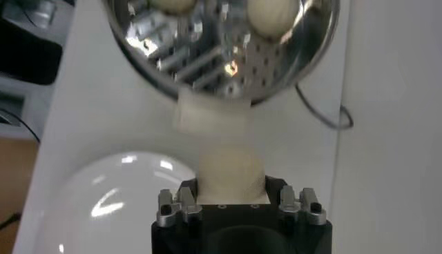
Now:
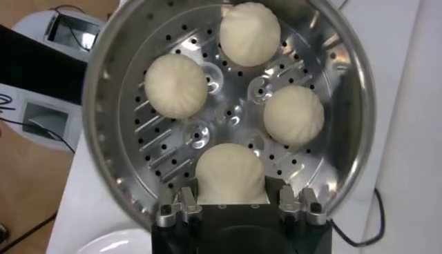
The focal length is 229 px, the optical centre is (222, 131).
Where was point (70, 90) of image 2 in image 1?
[28, 67]
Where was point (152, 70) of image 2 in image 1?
out of view
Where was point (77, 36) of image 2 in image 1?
[30, 15]
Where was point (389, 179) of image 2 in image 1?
[351, 98]
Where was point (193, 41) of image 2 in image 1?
out of view
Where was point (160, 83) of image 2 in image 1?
out of view
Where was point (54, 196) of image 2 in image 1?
[10, 196]
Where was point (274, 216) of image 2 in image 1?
on the gripper
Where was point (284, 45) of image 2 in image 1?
out of view
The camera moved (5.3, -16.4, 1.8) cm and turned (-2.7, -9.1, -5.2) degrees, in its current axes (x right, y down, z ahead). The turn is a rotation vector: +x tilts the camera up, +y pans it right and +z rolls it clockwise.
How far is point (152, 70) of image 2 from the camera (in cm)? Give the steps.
Same point in image 1: out of view, so can't triangulate
Depth ≈ 25.3 cm
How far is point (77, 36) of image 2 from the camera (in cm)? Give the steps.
Same point in image 1: (30, 15)
Lens distortion: small
Without the rotation = (30, 15) rotated by (2.7, 9.1, 5.2) degrees = (92, 0)
Shift in y = 0 - 36 = -36 px
Pixels from centre = 0 - 131 = -131 px
Depth = (focal length × move down - pixels from centre × move ahead) / shift = (229 × (-16.4) - (-131) × 1.8) / (-36) = (-3755.6 - (-235.8)) / (-36) = -3519.8 / (-36) = 97.8 cm
